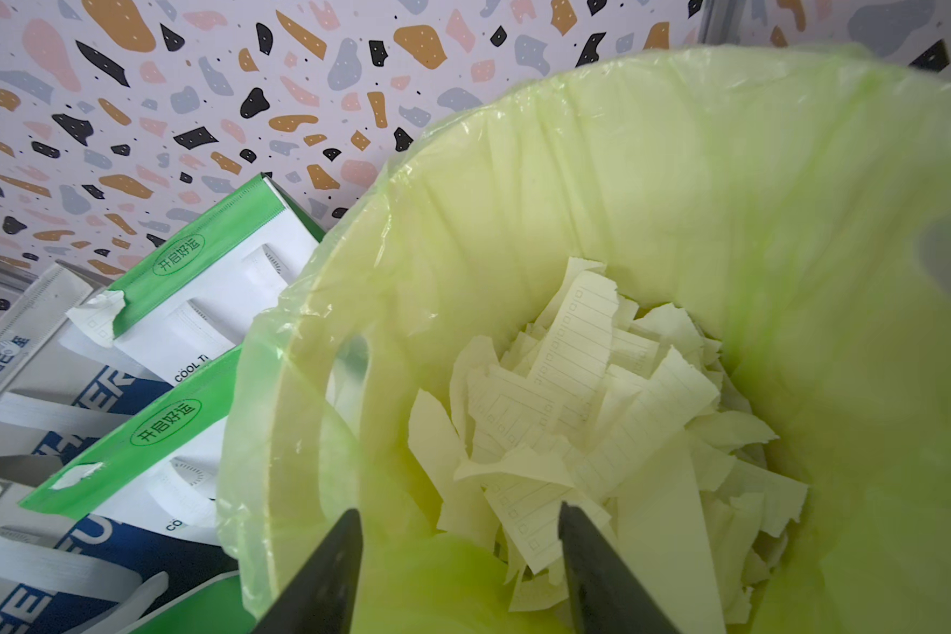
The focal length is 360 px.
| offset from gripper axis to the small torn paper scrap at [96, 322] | Left: 0.30 meters, down: 0.04 meters |
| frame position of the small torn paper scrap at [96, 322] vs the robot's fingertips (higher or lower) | Higher |
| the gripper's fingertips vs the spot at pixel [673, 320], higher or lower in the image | Lower |
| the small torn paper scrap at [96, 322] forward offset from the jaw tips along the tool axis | 0.20 meters |
